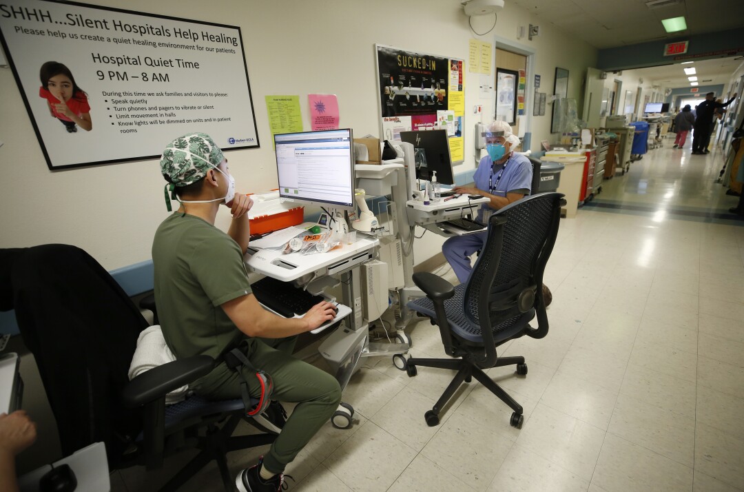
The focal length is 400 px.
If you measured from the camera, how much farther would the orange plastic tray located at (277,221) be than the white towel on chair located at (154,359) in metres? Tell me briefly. 0.85 meters behind.
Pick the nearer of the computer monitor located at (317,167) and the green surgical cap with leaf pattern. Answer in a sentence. Pretty sure it's the green surgical cap with leaf pattern.
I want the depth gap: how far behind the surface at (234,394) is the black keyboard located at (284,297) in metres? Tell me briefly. 0.28 meters, approximately.
